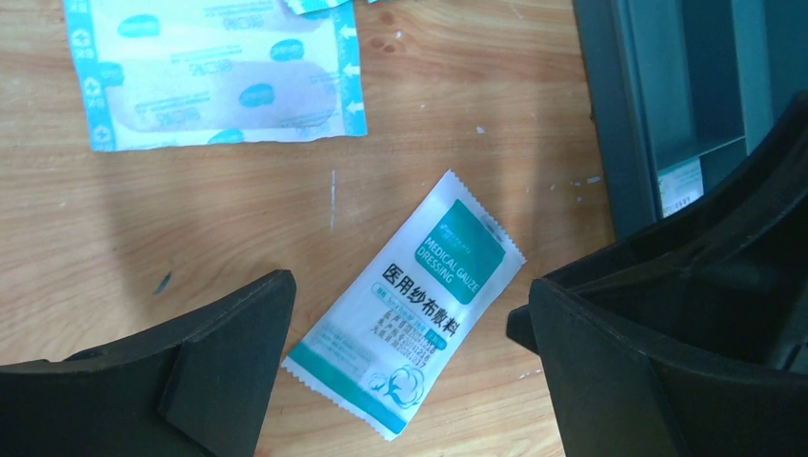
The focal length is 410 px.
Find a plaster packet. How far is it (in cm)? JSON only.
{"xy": [206, 71], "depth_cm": 13.4}
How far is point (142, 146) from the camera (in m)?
0.130
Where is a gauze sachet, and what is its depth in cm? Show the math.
Pixel: (372, 356)
Edge pixels: (336, 402), (495, 221)
Size in pixels = sqrt((495 - 336)^2 + (402 - 221)^2) = 241 px
True size ≈ 10.1 cm
Distance = focal length * true size / size in pixels = 410 * 10.1 / 241 = 17.2 cm
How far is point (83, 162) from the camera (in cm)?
12.5
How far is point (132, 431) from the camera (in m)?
0.065
